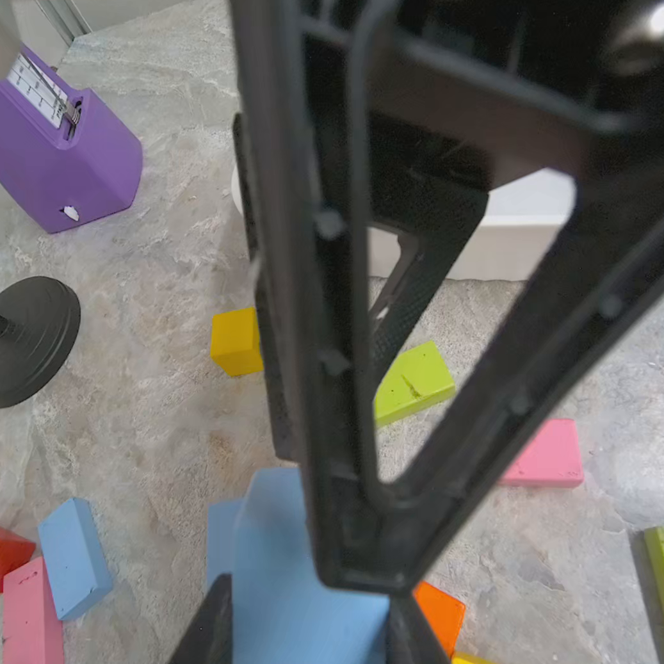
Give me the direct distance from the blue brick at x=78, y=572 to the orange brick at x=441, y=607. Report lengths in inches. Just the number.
7.9

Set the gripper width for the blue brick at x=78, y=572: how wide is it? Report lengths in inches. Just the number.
1.3

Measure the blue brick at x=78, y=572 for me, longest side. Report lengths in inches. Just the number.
2.4

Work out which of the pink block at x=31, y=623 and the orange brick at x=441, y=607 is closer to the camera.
orange brick

